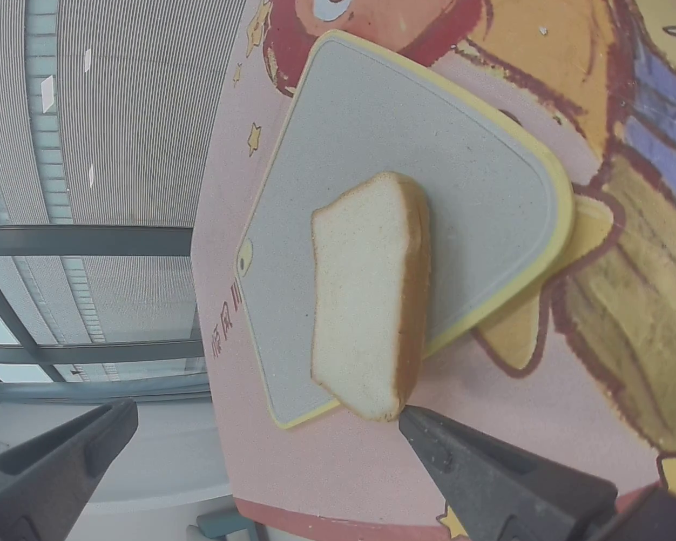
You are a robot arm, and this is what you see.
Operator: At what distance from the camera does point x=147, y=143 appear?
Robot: about 99.8 cm
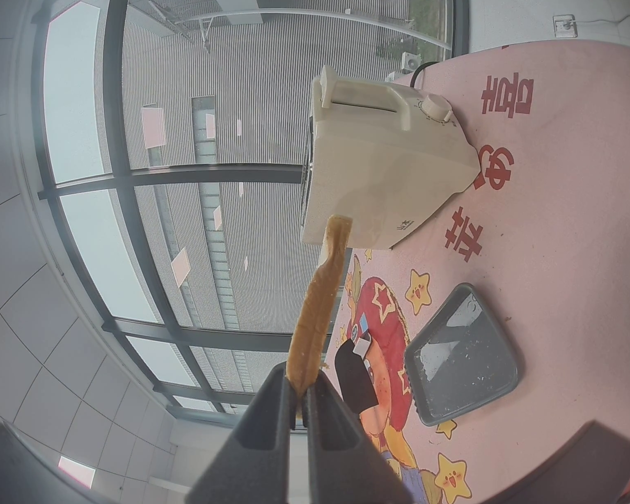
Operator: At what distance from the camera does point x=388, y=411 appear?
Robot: about 29.5 cm
